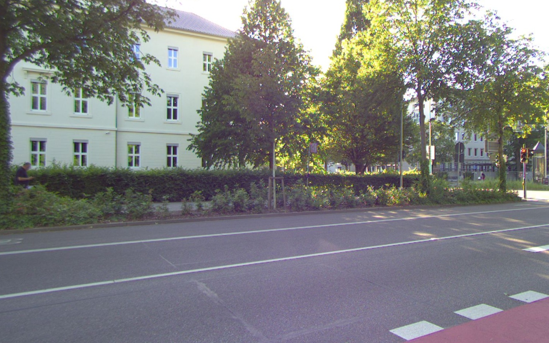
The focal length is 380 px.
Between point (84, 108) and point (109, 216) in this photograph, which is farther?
point (84, 108)

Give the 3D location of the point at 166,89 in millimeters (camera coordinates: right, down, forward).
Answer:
(-9082, -6712, 32881)

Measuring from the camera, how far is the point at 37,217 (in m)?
10.8

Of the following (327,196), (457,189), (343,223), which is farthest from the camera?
(457,189)

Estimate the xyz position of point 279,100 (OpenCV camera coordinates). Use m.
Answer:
(0.22, -2.56, 14.28)

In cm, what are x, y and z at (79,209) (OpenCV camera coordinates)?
(-578, 107, 1173)

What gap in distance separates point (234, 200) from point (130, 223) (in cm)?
398

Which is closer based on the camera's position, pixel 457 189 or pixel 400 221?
pixel 400 221

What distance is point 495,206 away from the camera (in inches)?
615

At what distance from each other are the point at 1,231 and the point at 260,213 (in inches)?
288

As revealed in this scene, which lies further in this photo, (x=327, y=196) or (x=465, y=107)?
(x=465, y=107)

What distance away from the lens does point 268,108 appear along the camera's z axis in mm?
14931

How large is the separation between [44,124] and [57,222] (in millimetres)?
21297

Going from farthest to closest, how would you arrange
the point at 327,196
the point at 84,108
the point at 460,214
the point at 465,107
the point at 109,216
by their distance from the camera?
the point at 84,108 → the point at 465,107 → the point at 327,196 → the point at 460,214 → the point at 109,216

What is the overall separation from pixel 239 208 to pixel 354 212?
167 inches

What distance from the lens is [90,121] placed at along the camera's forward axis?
30.0 metres

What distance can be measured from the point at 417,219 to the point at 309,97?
14.2m

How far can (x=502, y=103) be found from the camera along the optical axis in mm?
19798

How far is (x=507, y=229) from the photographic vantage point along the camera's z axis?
29.6 feet

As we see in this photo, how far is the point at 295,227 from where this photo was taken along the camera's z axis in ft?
32.2

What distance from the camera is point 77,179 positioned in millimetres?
16540

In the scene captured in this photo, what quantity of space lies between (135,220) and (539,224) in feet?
37.3

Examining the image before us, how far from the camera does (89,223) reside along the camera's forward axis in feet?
36.3
